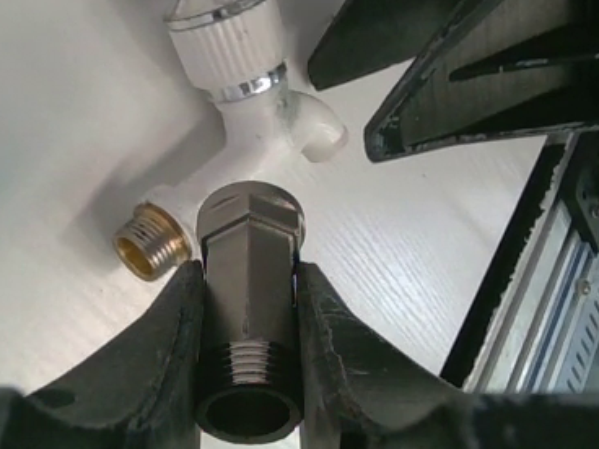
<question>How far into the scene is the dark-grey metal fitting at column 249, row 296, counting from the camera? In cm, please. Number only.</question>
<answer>12.2</answer>
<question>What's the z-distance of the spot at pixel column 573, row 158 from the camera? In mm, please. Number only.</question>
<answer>447</answer>
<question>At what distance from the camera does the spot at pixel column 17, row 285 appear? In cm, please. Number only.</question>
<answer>18.4</answer>
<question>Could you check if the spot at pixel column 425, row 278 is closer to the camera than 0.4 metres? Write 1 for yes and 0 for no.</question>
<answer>1</answer>
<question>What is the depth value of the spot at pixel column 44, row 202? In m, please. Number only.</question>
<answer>0.190</answer>
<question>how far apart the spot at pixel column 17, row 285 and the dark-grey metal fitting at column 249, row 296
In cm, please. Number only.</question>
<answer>9.7</answer>
